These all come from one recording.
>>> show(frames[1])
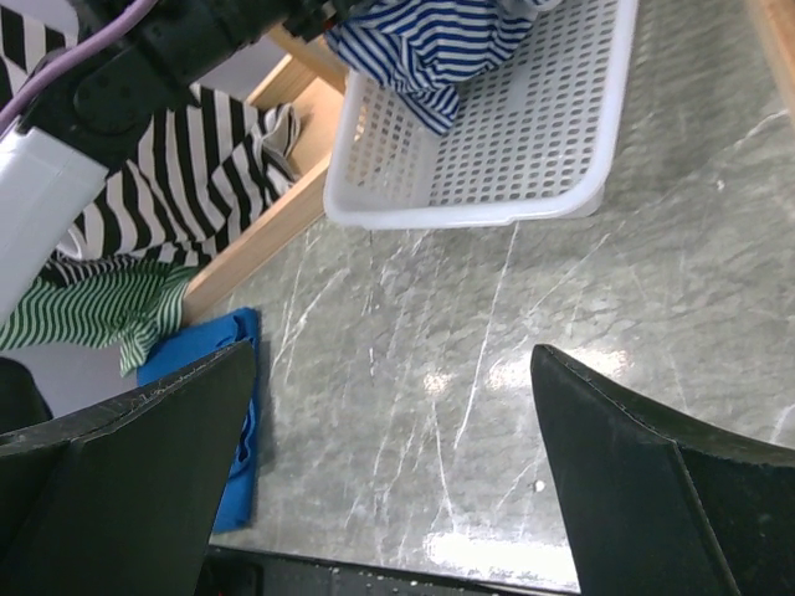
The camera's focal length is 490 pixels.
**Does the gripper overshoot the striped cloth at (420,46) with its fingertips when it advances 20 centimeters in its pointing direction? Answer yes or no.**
No

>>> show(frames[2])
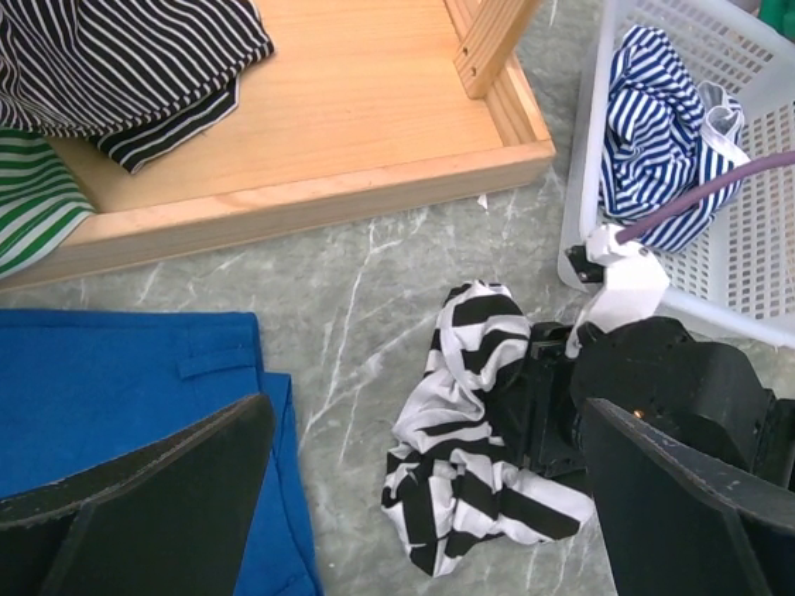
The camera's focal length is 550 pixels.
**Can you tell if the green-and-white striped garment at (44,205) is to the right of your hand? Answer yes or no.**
No

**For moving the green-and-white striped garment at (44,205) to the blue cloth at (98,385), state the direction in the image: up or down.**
down

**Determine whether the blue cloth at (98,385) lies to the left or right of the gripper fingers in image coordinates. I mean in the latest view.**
left

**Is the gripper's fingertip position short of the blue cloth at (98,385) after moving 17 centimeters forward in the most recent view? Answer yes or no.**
No

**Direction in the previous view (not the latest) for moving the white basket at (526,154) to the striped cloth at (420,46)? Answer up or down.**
up

